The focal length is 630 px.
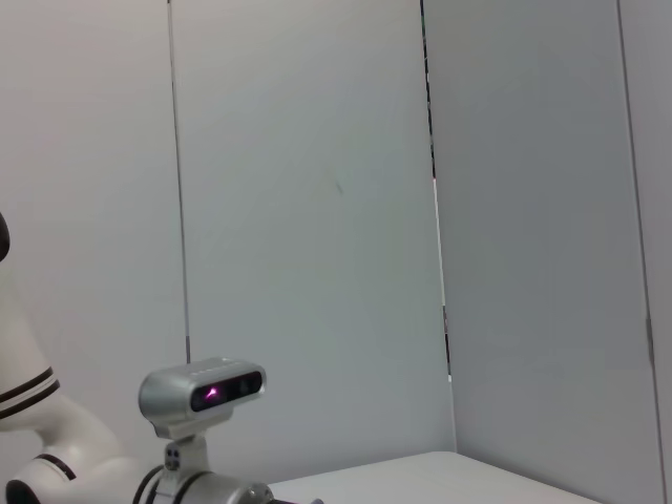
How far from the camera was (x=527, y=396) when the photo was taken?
0.845 metres

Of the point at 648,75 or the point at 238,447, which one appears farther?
the point at 238,447

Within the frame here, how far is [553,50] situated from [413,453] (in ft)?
2.045

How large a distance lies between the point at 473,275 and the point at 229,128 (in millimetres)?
420

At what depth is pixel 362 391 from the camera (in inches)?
38.68

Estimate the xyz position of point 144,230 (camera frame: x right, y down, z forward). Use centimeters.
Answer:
(-27.2, -3.2, 87.4)

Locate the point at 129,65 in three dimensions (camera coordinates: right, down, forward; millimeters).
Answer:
(-292, -257, 878)

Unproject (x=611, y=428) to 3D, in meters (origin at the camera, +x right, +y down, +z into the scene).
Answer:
(0.297, 0.195, 0.712)

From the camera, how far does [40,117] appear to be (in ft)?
2.732

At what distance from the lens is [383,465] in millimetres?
957

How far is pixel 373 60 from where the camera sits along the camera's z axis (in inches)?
40.16

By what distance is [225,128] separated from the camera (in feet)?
3.028

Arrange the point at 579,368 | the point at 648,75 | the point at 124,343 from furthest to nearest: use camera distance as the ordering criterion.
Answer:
the point at 124,343, the point at 579,368, the point at 648,75

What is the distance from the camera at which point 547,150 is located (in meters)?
0.786

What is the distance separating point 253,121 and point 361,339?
0.370 meters

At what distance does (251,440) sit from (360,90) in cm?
55.8

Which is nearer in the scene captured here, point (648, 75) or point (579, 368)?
point (648, 75)

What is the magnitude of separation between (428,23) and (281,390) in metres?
0.627

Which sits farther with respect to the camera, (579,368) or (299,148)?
(299,148)

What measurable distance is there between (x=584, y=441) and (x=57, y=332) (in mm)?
667

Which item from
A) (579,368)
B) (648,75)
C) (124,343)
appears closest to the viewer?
(648,75)

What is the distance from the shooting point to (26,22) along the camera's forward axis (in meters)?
0.834

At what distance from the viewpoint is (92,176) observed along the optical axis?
2.798ft
